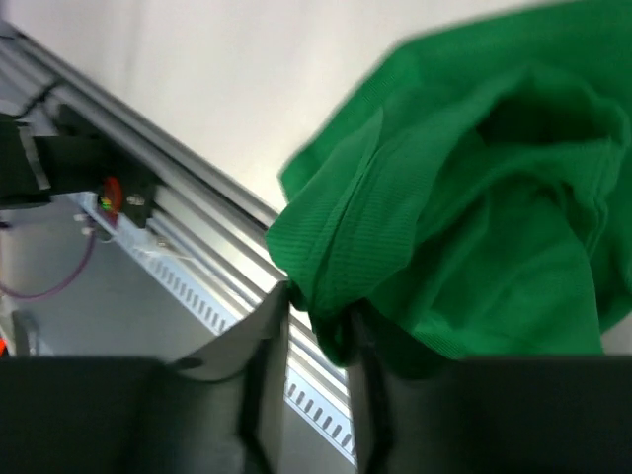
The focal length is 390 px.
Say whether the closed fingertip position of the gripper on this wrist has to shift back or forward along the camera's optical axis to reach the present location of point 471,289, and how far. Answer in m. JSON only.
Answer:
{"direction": "forward", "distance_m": 0.030}

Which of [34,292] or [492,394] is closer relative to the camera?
[492,394]

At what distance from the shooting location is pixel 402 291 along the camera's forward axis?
0.162 m

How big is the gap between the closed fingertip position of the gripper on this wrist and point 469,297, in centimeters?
7.8

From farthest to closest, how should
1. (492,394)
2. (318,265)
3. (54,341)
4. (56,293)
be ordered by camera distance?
(54,341), (56,293), (318,265), (492,394)

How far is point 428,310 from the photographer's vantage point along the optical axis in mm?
168

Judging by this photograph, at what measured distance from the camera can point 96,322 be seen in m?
0.561

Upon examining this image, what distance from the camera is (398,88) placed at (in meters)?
0.246

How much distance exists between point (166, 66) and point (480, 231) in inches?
13.31

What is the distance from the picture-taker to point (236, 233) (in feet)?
1.195

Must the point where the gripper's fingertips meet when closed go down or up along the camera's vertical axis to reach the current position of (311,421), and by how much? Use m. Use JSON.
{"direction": "down", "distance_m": 0.149}

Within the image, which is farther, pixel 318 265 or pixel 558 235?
pixel 558 235

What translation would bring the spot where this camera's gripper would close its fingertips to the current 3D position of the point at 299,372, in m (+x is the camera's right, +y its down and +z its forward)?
(-0.017, 0.101, 0.206)

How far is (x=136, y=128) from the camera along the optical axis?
42.0cm

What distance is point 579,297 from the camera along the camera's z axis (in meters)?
0.173

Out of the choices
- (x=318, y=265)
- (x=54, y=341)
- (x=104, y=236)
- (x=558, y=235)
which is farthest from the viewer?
(x=54, y=341)

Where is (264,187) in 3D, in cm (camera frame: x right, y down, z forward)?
(-4.8, -4.7, 33.3)

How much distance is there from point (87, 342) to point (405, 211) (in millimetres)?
626

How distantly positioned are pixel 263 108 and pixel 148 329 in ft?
1.067

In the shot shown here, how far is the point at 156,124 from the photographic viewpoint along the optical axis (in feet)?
1.307

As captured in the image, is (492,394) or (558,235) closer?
(492,394)

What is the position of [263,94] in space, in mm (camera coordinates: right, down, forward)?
(-46, -119, 313)

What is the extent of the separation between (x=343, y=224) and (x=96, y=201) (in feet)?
1.550

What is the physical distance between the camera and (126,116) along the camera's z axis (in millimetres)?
425

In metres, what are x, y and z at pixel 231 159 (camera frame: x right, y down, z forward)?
(-0.079, -0.073, 0.346)

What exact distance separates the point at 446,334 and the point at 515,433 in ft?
0.583

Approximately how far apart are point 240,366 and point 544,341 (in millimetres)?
164
